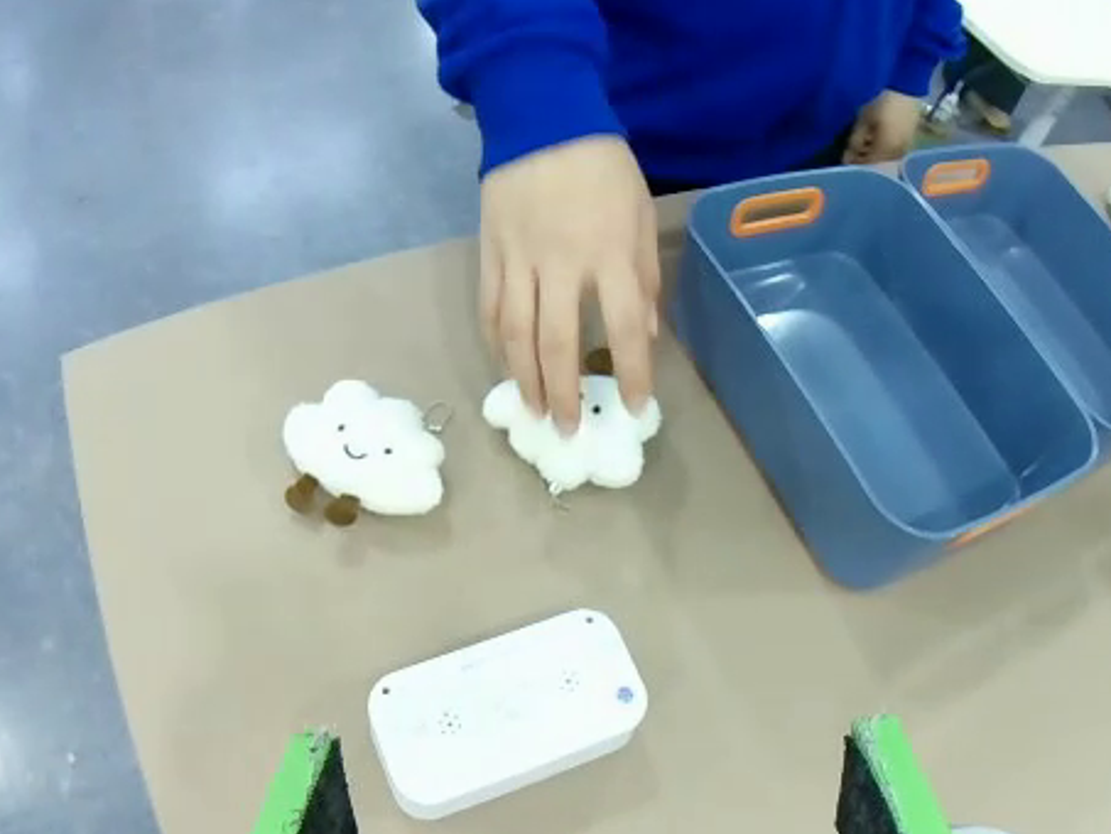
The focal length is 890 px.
**Question:** is the plush toy at pixel (361, 447) thinner than 20 centimeters across
**Answer:** yes

**Question:** How far off is the plush toy at pixel (361, 447) from whoever took this picture?
**Answer:** approximately 49.6 centimeters

